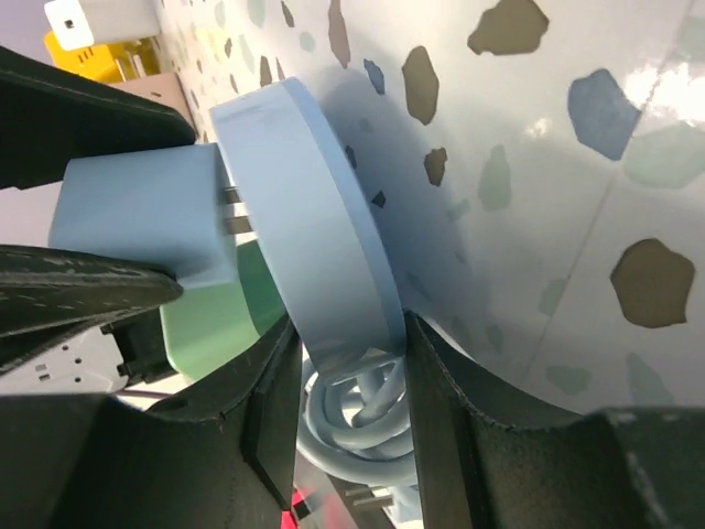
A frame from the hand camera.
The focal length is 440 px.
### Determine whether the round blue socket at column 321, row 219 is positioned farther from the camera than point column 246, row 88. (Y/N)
N.

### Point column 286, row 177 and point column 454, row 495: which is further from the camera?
Point column 286, row 177.

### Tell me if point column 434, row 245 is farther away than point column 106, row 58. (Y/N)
N.

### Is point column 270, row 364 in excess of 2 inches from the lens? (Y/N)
Y.

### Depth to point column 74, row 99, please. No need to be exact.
4 inches.

